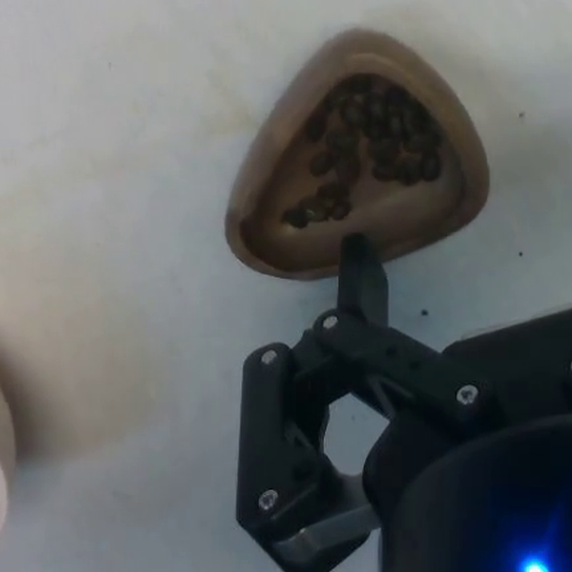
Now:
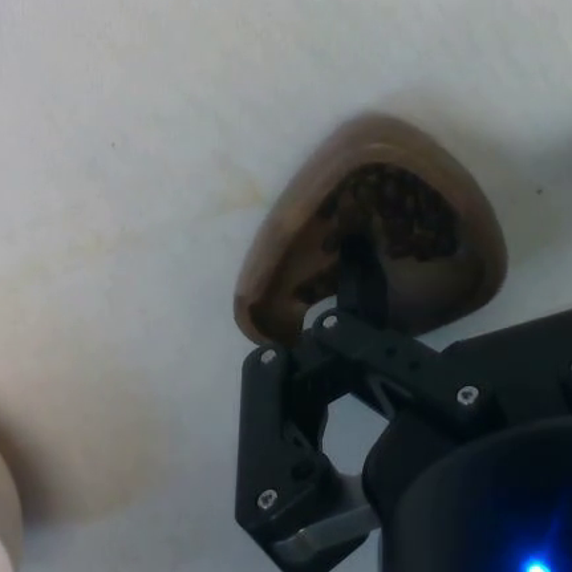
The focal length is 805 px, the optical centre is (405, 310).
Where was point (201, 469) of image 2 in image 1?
[192, 401]
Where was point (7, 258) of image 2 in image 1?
[3, 179]
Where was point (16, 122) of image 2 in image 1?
[13, 39]
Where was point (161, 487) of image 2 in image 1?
[153, 421]
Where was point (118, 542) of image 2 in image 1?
[111, 478]
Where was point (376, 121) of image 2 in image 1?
[362, 37]
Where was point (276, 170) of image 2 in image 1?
[265, 90]
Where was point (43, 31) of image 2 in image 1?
out of view
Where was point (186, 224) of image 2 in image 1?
[177, 146]
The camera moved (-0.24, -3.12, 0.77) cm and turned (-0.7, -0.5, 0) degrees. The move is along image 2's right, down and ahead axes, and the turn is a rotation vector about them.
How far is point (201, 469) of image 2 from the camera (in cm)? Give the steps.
Match in image 1: (192, 401)
Lens distortion: small
Without the rotation = (192, 401) rotated by (0.7, 0.5, 0) degrees = (200, 391)
Parallax in y = 391 - 469 = -78 px
Pixels from centre = 391 - 310 = 81 px
Depth = (focal length * move down - pixels from centre * move ahead) / parallax = (805 * (-3.12) - 81 * 0.77) / (-78) = (-2511.6 - 62.37) / (-78) = -2573.97 / (-78) = 33.0 cm
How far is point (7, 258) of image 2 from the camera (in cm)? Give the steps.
Match in image 1: (3, 179)
Lens distortion: small
Without the rotation = (3, 179) rotated by (0.7, 0.5, 0) degrees = (11, 169)
Parallax in y = 169 - 258 = -89 px
Pixels from centre = 169 - 310 = -141 px
Depth = (focal length * move down - pixels from centre * move ahead) / parallax = (805 * (-3.12) - (-141) * 0.77) / (-89) = (-2511.6 - (-108.57)) / (-89) = -2403.03 / (-89) = 27.0 cm
